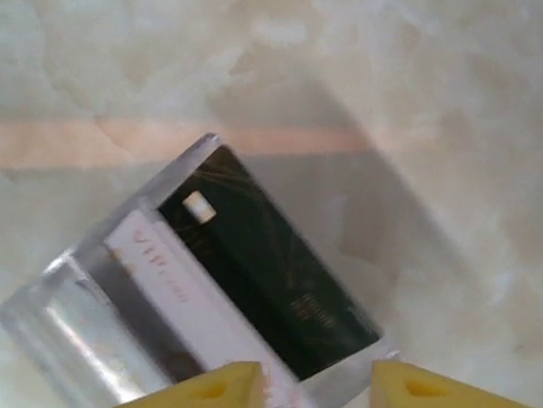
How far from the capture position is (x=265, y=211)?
19.1 cm

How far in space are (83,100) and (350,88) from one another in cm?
12.2

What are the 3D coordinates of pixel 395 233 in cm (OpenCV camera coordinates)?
(5.8, 1.4, 25.8)

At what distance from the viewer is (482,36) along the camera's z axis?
10.38 inches

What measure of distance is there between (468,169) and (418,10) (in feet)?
0.266

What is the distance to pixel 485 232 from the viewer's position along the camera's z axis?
0.851ft

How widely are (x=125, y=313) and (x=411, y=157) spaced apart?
14.3 cm

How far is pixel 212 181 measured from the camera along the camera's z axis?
19.3 cm

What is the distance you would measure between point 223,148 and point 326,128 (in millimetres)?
82

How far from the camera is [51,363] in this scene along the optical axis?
0.820 ft

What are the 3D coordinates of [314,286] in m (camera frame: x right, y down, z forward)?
(0.015, 0.028, 0.192)

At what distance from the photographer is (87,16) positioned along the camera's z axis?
0.844 ft

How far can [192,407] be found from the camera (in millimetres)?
76

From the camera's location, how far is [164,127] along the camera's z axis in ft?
0.841

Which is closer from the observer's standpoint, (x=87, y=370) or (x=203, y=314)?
(x=203, y=314)

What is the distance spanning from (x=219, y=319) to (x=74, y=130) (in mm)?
116

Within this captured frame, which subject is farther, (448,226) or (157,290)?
(448,226)

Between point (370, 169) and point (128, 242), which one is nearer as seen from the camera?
point (128, 242)

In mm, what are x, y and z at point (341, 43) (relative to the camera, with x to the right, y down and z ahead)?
(34, -76, 261)

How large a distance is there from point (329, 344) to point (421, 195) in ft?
0.312

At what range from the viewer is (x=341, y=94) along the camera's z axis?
0.260 m
